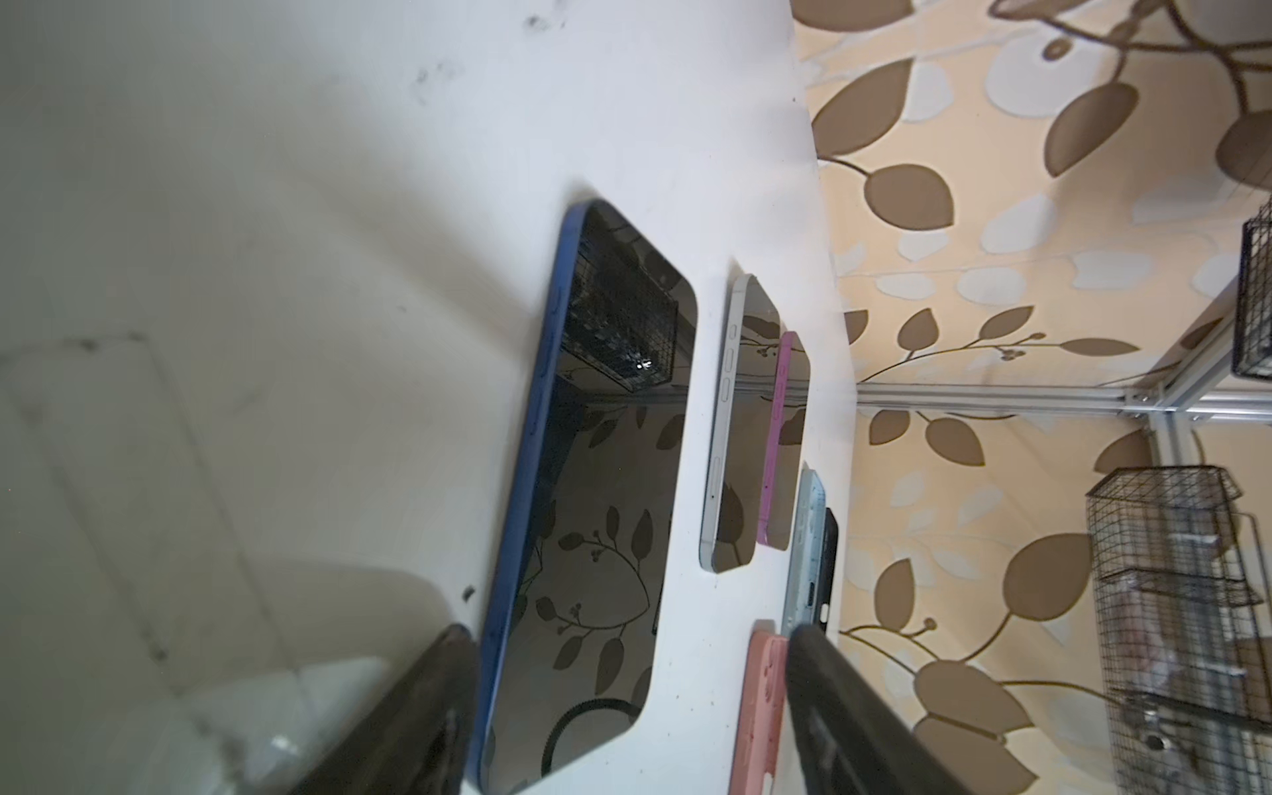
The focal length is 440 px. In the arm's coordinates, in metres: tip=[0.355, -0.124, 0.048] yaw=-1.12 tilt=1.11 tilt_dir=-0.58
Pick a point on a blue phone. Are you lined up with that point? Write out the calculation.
Blue phone: pixel (591, 481)
Where the gripper would land, going straight down: (515, 618)
Gap right in the image ≈ 0.029 m
Gap up in the image ≈ 0.028 m
Image right, in the arm's axes = (cos(yaw), sin(yaw)) = (cos(-1.12), sin(-1.12)) = (0.436, -0.900)
Image up, in the arm's axes = (-sin(yaw), cos(yaw)) = (0.900, 0.436)
Move = gap right × image right + gap up × image up = 0.029 × (0.436, -0.900) + 0.028 × (0.900, 0.436) = (0.038, -0.014) m
New position = tip + move = (0.355, -0.124) + (0.038, -0.014) = (0.393, -0.138) m
Length of the move = √(0.038² + (-0.014)²) = 0.040 m
Lined up (within 0.02 m)? 0.040 ≥ 0.02, so no
